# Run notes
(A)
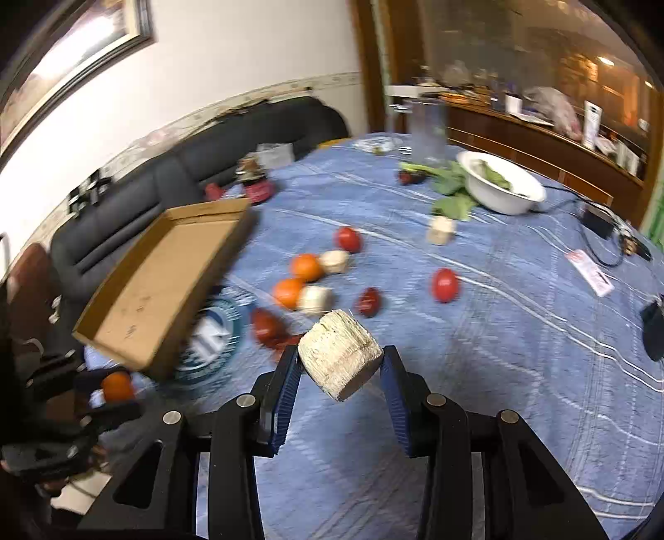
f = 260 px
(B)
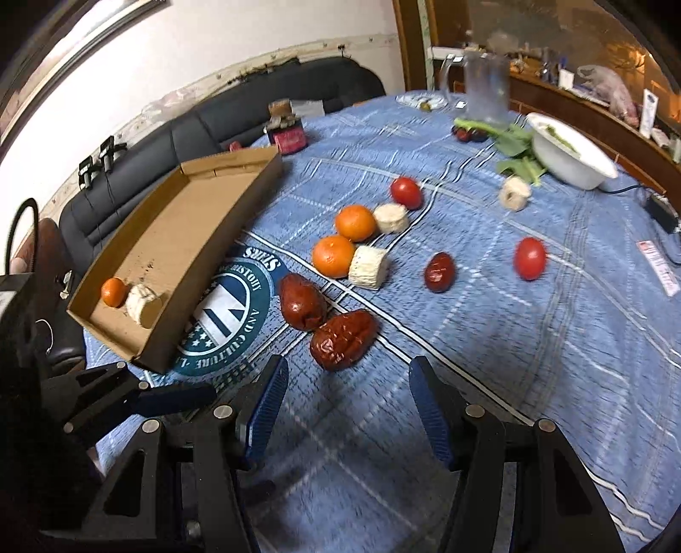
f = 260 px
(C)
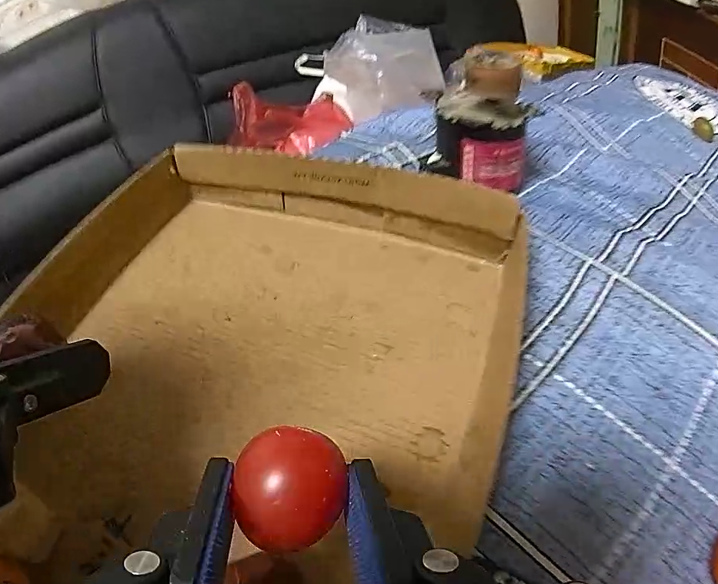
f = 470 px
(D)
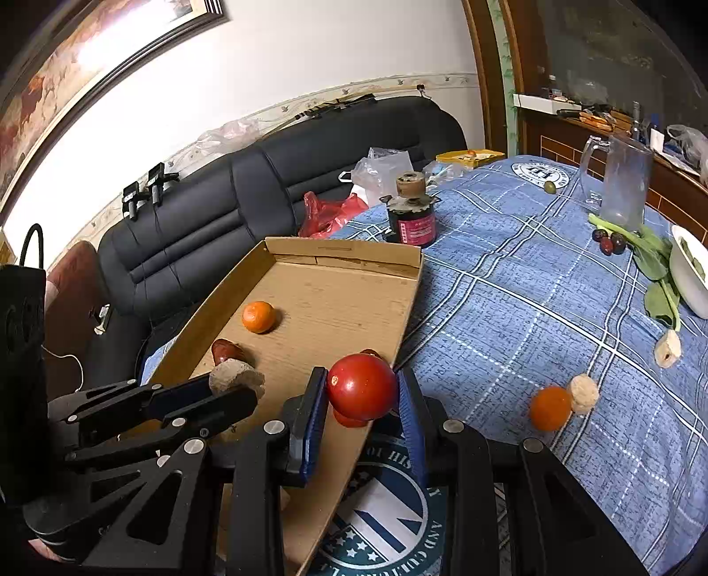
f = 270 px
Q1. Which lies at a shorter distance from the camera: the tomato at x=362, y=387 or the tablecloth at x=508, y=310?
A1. The tomato.

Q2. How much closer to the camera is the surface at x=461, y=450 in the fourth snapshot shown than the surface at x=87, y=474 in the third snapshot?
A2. 8.8 centimeters.

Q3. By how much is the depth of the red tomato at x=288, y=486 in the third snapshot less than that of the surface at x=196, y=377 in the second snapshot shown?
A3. 6.6 centimeters.

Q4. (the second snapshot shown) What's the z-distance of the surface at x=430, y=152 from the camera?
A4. About 30.0 centimeters.

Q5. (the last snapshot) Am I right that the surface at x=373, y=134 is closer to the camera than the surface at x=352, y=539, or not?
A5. No.

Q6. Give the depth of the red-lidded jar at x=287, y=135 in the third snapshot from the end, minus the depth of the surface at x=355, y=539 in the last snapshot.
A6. 21.0 centimeters.

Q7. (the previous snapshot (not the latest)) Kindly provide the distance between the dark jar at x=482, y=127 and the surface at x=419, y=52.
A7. About 54.9 centimeters.

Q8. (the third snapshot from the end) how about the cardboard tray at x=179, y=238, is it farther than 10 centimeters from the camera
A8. Yes.

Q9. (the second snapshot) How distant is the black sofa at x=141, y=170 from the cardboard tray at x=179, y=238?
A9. About 98.8 centimeters.

